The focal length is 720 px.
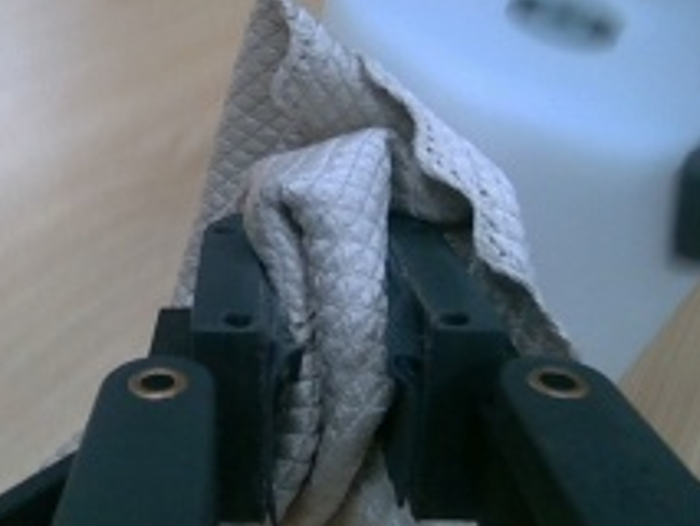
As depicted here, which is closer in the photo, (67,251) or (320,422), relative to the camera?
(320,422)

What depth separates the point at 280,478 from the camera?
0.281 ft

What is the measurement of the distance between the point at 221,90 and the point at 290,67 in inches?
8.73

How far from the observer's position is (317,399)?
8.6cm

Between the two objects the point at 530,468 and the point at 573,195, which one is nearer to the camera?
the point at 530,468

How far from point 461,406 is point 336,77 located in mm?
43

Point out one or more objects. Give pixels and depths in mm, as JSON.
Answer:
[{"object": "bunched quilted cloth", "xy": [320, 215], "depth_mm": 85}]

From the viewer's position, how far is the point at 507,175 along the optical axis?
0.10 meters

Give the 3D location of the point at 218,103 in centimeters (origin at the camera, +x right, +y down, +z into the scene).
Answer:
(-5.6, -6.7, 29.4)

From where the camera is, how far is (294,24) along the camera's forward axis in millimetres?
86

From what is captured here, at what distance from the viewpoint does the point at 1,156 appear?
0.24 m

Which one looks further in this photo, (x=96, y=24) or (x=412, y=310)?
(x=96, y=24)

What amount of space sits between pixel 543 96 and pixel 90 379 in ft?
0.46

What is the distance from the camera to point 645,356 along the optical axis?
246 millimetres

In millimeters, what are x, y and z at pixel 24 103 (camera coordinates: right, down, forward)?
(-129, -63, 265)

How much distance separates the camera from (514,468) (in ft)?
0.22

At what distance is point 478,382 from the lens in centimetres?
7.8

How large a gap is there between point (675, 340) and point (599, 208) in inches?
6.45
